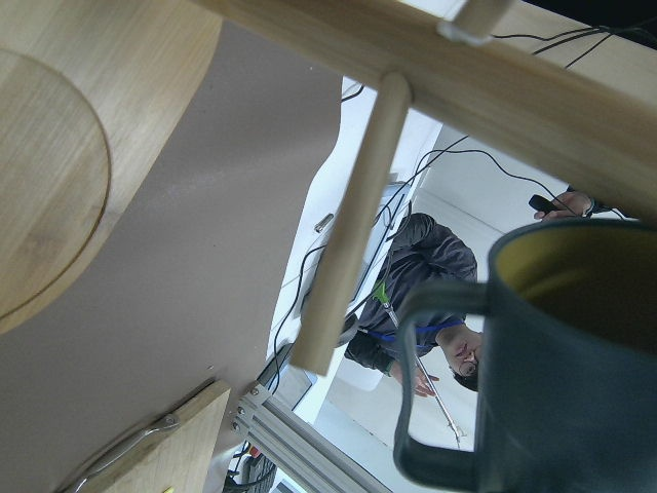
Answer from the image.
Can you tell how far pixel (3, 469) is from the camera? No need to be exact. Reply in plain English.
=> Pixel (3, 469) appears at a camera distance of 28 cm.
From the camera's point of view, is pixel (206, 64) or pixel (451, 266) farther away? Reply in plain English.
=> Of pixel (451, 266) and pixel (206, 64), the one with the larger depth is pixel (451, 266).
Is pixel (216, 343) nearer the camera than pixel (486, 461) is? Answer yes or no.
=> no
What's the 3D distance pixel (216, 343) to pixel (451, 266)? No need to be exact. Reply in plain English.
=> Pixel (451, 266) lies at a distance from pixel (216, 343) of about 130 cm.
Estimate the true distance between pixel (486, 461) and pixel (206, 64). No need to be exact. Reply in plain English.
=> The segment joining pixel (486, 461) and pixel (206, 64) has a length of 21 cm.
